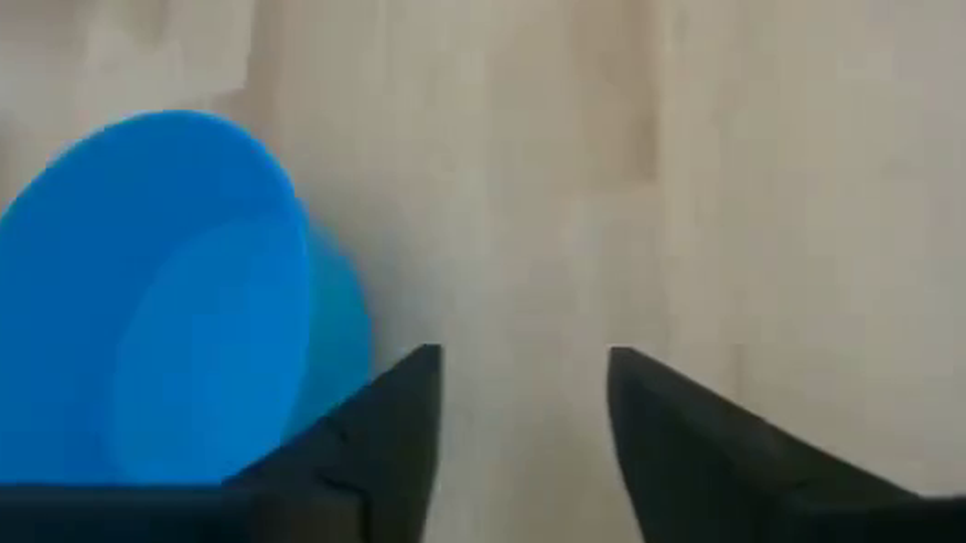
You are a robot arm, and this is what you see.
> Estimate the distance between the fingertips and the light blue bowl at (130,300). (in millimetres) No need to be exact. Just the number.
144
